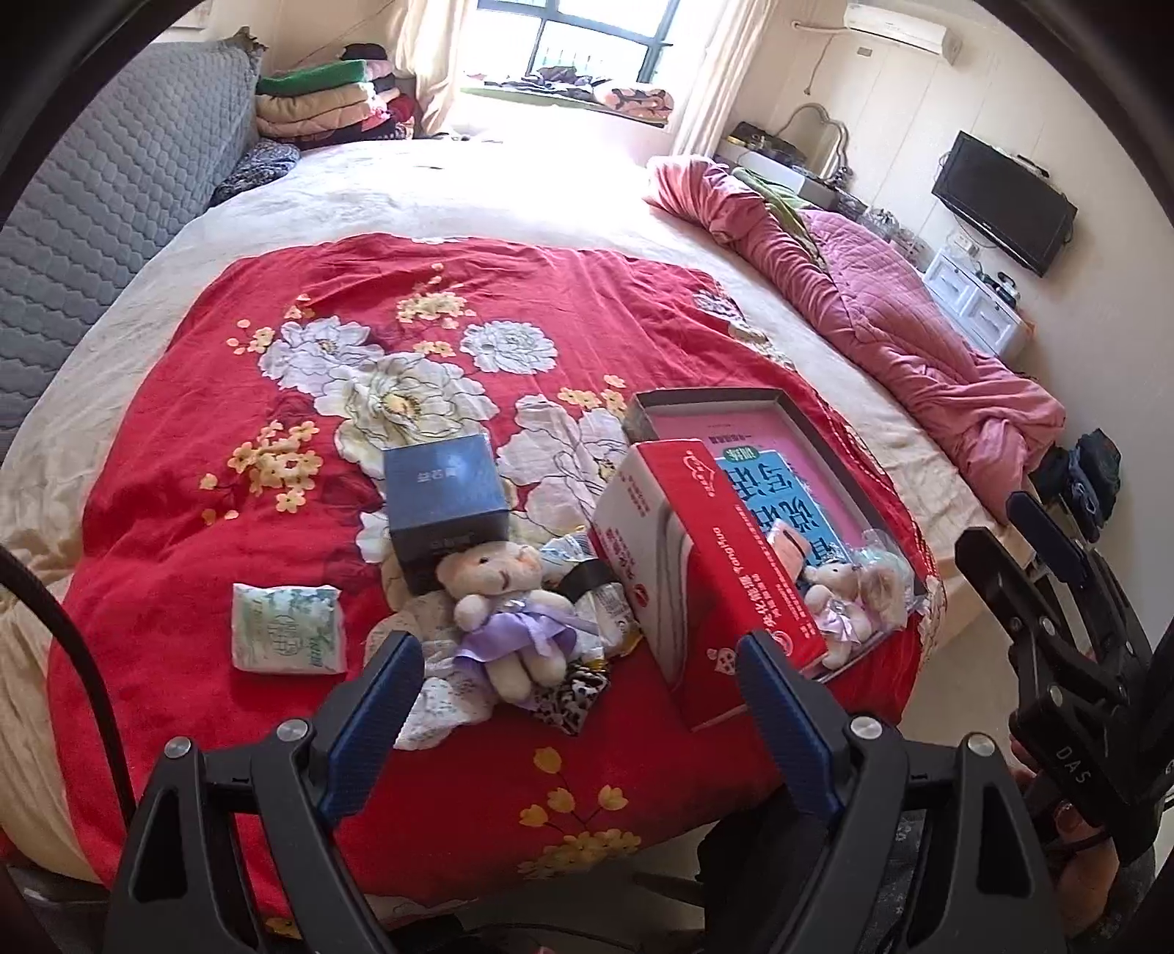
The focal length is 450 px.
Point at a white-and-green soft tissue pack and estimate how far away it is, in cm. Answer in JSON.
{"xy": [288, 628], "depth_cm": 22.2}
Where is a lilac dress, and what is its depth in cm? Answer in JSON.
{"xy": [507, 610], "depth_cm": 23.7}
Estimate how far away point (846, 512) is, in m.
0.446
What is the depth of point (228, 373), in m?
0.347
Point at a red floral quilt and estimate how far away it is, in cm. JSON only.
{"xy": [309, 412], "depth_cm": 35.4}
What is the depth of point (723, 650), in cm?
23.6
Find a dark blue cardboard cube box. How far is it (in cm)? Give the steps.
Position in the image: (448, 500)
Opposite edges: (388, 526), (506, 500)
Span in the image = sqrt((506 - 388)^2 + (526 - 500)^2) = 121 px
Real span: about 7.3 cm
Distance = focal length * real span / span in the image = 450 * 7.3 / 121 = 27.1 cm
